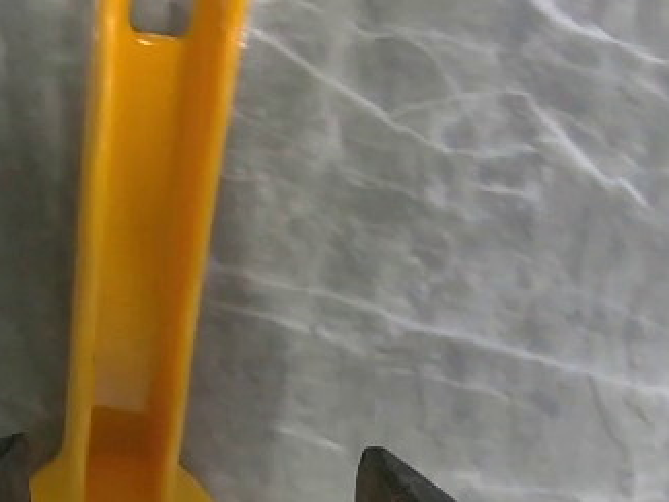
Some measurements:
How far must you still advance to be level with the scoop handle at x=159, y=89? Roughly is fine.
The scoop handle at x=159, y=89 is 5 centimetres ahead.

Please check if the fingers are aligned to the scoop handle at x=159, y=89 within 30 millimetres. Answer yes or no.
no

